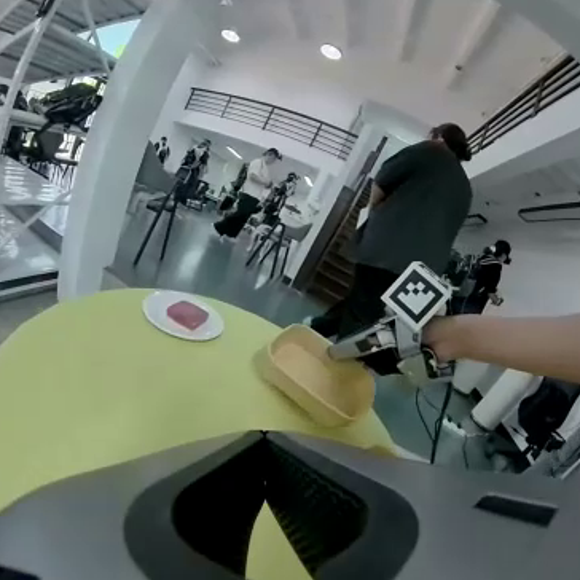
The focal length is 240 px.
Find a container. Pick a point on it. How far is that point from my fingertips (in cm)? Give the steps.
Where the fingertips would meet: at (283, 422), depth: about 11.0 cm
Container: at (330, 389), depth: about 39.3 cm
Forward = object depth - fingertip depth = 39.3 - 11.0 = 28.3 cm
Right of the fingertips: about 10.2 cm
Down from the fingertips: about 7.9 cm
Total distance = sqrt(forward^2 + right^2 + down^2) = sqrt(28.3^2 + 10.2^2 + 7.9^2) = 31.1 cm
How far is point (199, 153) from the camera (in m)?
4.150
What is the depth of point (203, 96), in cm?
523.6
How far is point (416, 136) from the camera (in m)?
4.484
